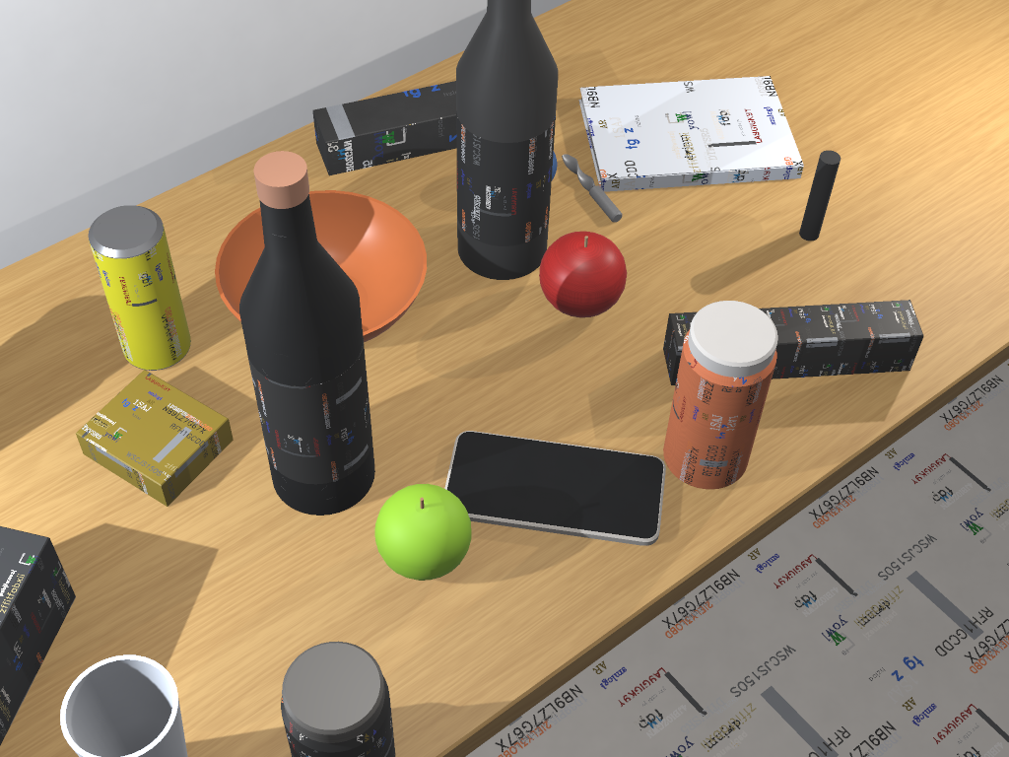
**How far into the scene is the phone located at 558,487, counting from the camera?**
From the lens, the phone located at 558,487 is about 39.2 inches away.

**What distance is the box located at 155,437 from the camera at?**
The box located at 155,437 lies at roughly 39.1 inches from the camera.

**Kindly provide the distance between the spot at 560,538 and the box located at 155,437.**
Measured point to point, the spot at 560,538 and the box located at 155,437 are 11.9 inches apart.

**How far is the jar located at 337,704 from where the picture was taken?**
The distance between the lens and the jar located at 337,704 is 30.5 inches.

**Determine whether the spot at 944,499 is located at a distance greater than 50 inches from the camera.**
Yes.

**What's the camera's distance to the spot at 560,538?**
Looking through the camera, the spot at 560,538 is about 38.5 inches away.

